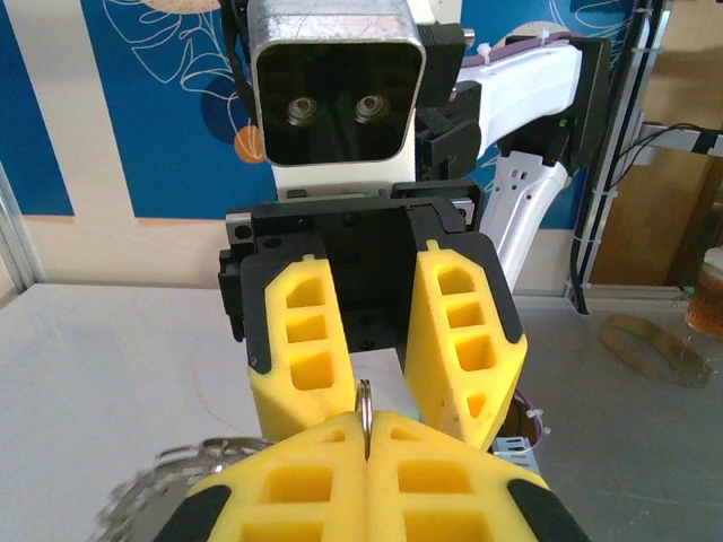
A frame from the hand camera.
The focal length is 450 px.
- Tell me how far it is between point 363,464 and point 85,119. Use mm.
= 829
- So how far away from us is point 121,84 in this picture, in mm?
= 683
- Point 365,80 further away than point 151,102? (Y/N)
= N
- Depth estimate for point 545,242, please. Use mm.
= 763
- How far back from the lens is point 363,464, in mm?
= 69
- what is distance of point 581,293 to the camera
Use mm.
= 767
